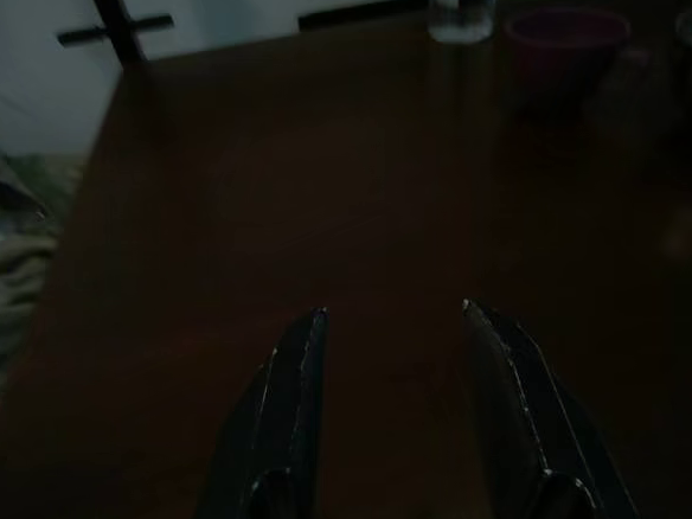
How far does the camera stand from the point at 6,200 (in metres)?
0.90

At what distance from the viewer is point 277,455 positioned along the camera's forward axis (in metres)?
0.07

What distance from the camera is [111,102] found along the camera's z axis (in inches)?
21.80

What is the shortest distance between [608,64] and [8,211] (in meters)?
0.99

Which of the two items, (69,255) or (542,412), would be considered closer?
(542,412)

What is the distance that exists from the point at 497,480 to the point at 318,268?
0.23 meters

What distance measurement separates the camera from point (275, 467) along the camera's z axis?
6.8cm

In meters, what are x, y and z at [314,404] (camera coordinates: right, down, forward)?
(-0.005, 0.024, 0.081)

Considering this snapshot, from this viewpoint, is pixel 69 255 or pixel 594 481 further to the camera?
pixel 69 255

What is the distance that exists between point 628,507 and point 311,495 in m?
0.04

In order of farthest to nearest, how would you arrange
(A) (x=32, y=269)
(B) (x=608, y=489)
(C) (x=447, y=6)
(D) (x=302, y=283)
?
(A) (x=32, y=269)
(C) (x=447, y=6)
(D) (x=302, y=283)
(B) (x=608, y=489)

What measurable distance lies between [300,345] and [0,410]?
0.24 m

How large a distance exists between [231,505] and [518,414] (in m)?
0.04

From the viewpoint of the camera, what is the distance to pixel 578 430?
0.07 metres

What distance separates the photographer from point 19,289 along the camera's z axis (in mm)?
758

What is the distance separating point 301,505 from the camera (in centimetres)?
7.0

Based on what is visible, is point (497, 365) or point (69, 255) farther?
point (69, 255)

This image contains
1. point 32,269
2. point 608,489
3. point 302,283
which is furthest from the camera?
point 32,269

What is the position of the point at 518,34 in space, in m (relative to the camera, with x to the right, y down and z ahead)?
(0.145, -0.189, 0.404)

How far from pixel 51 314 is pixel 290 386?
0.924 ft

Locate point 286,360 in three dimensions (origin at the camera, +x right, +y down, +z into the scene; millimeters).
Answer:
(-10, 17, 84)

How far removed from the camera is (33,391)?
0.26m

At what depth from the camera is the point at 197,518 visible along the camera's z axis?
7.0 centimetres
